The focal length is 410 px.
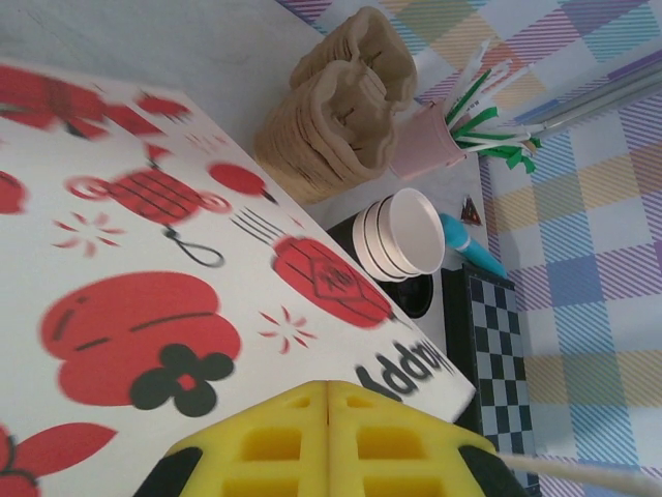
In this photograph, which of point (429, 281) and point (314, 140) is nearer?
point (314, 140)

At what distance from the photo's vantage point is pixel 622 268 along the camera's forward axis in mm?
705

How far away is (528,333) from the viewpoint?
31.49 inches

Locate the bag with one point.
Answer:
[155, 259]

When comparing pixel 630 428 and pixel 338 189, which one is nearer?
pixel 338 189

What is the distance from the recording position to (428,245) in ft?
1.373

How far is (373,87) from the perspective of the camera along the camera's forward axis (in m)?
0.420

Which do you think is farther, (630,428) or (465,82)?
(630,428)

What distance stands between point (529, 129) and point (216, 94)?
0.422 metres

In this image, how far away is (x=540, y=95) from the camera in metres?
0.795

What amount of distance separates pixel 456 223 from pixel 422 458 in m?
0.641

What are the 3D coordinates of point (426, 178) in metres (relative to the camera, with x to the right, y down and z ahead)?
(0.180, -0.126, 0.720)

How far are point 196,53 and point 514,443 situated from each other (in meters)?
0.710

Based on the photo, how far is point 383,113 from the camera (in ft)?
1.423

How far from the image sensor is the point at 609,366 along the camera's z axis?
2.257 feet

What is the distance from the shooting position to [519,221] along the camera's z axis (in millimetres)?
865

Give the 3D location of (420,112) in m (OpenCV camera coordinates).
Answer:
(0.141, -0.204, 0.601)

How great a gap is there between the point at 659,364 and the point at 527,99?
0.526 m
